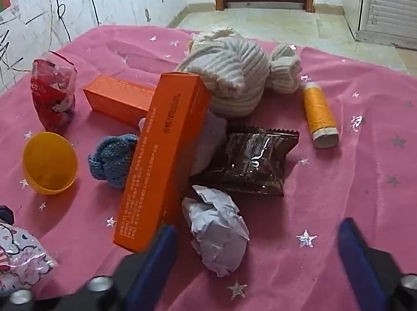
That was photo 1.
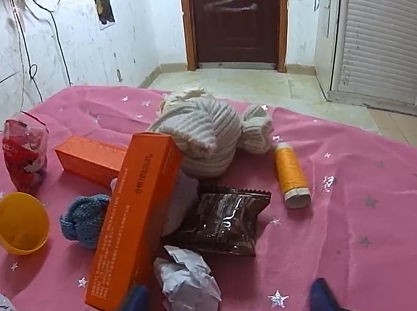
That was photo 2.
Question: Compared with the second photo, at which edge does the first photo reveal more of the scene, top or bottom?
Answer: bottom

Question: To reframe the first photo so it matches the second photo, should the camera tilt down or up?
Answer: up

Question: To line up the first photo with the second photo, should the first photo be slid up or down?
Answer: down

